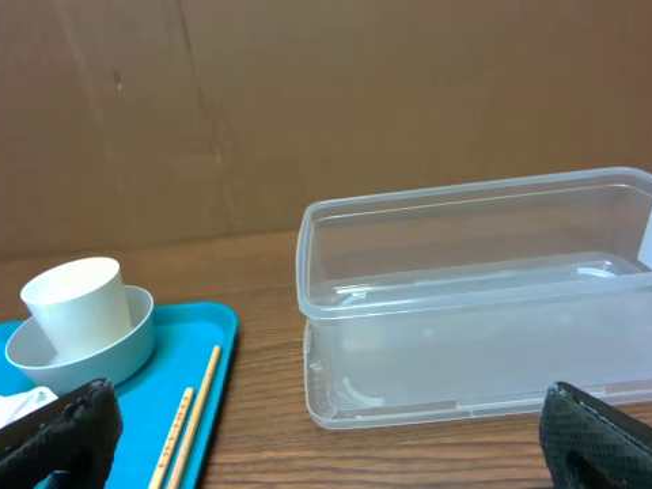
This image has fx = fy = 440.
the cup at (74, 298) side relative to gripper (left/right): left
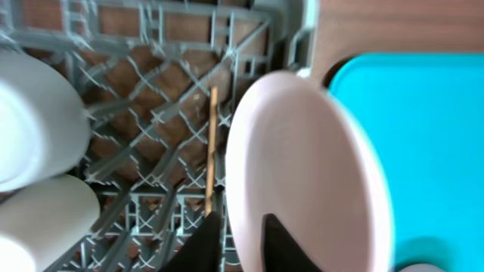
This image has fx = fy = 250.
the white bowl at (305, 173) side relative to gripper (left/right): right
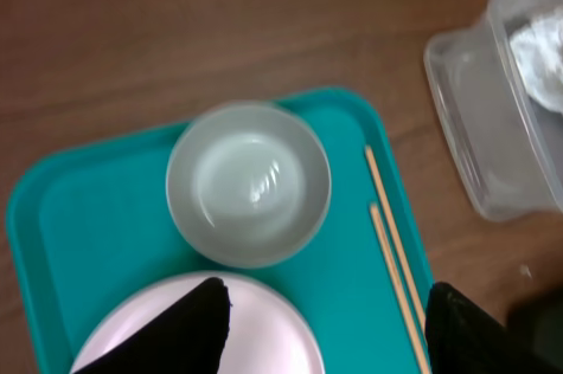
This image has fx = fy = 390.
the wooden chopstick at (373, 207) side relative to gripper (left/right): right
